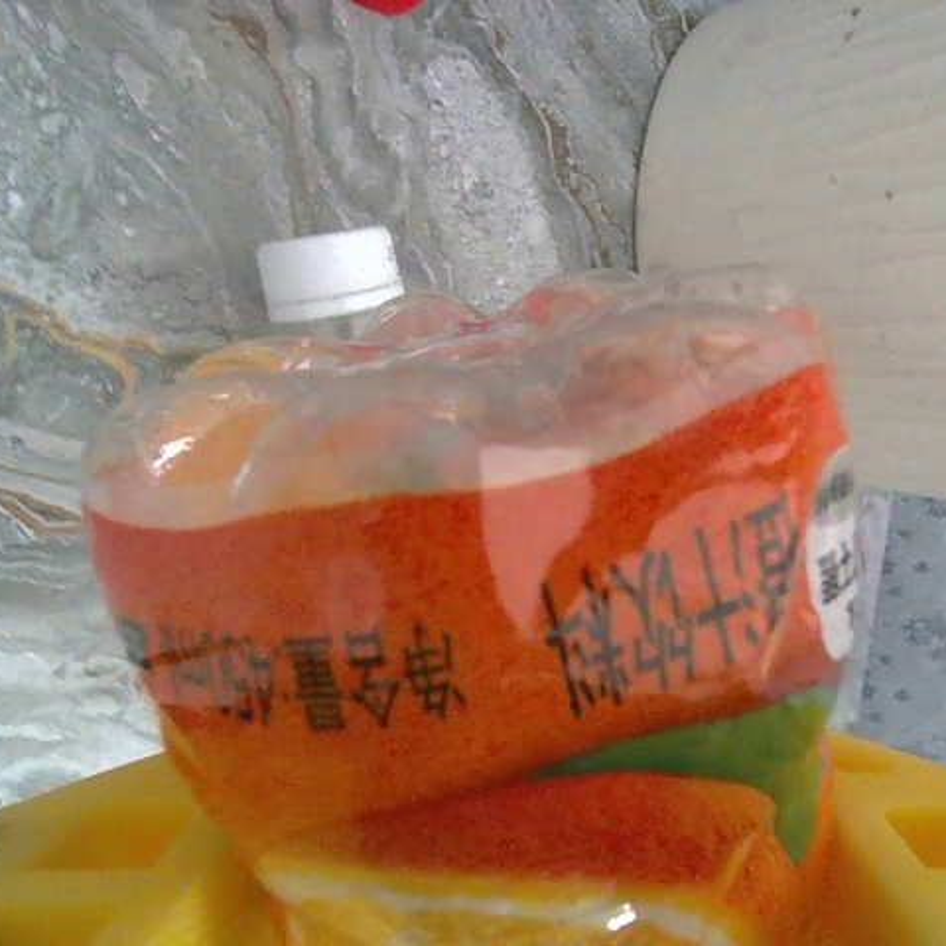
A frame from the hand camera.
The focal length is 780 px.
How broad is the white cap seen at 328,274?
Around 16 mm

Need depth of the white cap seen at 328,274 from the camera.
Around 162 mm

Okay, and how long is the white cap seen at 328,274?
Around 29 mm

